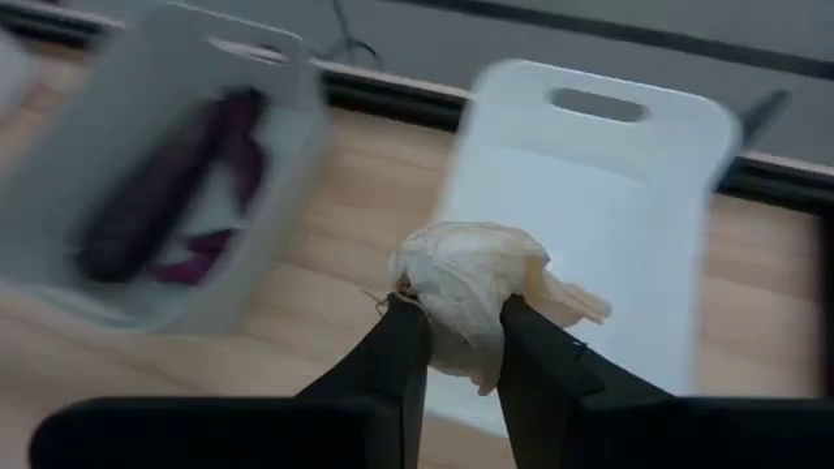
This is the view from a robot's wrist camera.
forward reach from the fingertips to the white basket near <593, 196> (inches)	7.4
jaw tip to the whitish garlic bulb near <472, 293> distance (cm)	1.7
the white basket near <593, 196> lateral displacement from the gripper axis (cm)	10.7 to the right
